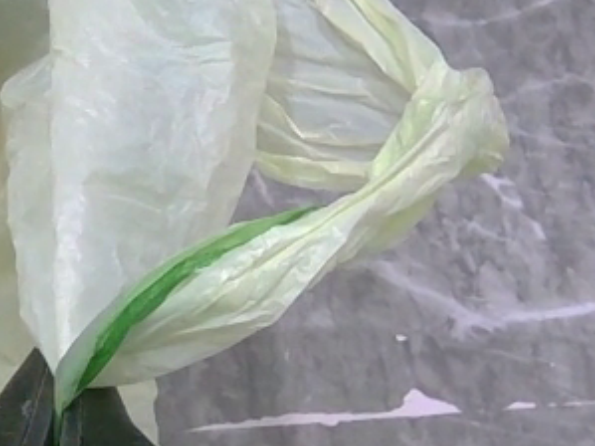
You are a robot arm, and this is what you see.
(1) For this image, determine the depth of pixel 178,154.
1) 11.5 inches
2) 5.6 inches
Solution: 2
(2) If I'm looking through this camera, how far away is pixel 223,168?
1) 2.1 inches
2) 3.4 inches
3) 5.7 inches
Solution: 3
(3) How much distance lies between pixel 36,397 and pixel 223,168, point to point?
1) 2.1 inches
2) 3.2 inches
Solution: 1
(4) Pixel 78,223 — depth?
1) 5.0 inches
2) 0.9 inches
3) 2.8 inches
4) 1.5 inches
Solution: 1
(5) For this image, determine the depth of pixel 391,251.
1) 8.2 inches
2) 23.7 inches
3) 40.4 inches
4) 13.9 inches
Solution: 4
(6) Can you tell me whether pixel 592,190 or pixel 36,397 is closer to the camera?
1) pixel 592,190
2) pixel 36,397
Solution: 2
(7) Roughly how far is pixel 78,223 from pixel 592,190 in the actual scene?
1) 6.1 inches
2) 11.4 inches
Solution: 2
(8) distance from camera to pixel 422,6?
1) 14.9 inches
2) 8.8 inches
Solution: 1
